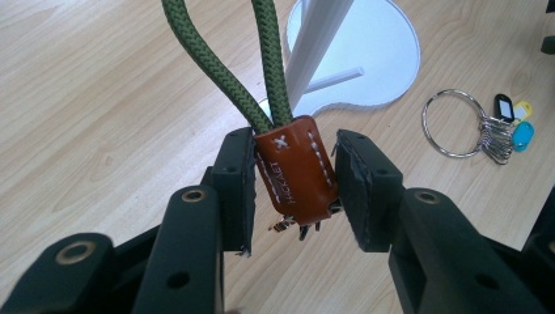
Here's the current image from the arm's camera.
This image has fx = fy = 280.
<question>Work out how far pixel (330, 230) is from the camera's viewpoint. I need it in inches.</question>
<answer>Maybe 11.5 inches.</answer>
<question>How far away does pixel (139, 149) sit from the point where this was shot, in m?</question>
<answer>Roughly 0.279 metres from the viewpoint.</answer>
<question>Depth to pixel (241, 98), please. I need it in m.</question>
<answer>About 0.103 metres.</answer>
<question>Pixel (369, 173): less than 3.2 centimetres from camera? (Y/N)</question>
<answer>N</answer>
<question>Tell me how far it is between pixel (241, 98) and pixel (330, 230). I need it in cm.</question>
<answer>Looks like 22.4 centimetres.</answer>
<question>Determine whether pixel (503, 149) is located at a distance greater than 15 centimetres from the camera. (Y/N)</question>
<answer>Y</answer>
